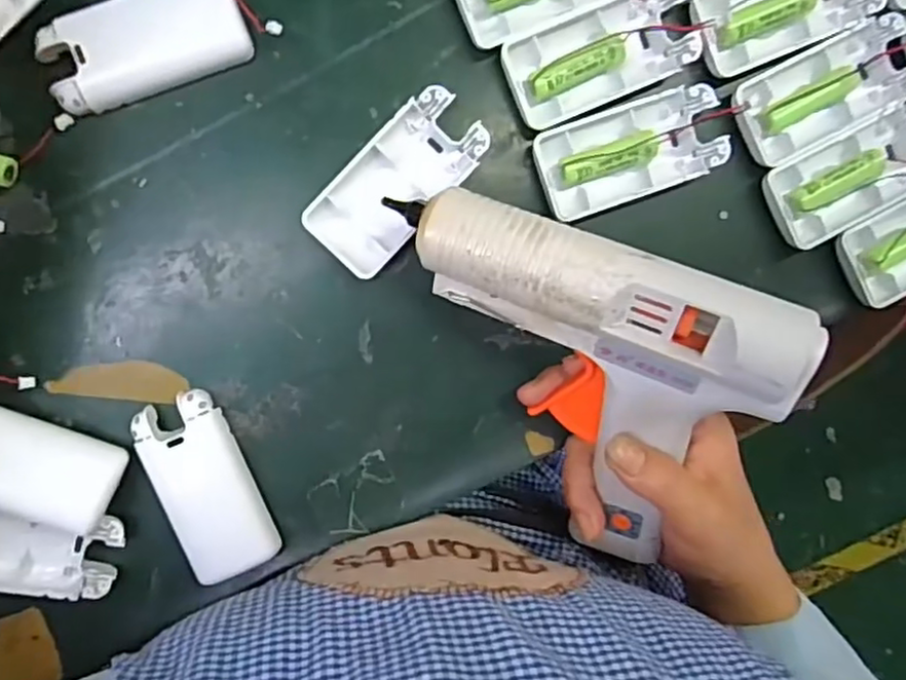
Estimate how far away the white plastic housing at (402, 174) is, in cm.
34.0
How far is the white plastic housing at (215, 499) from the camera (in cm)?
34.7
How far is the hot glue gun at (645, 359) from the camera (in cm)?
33.2
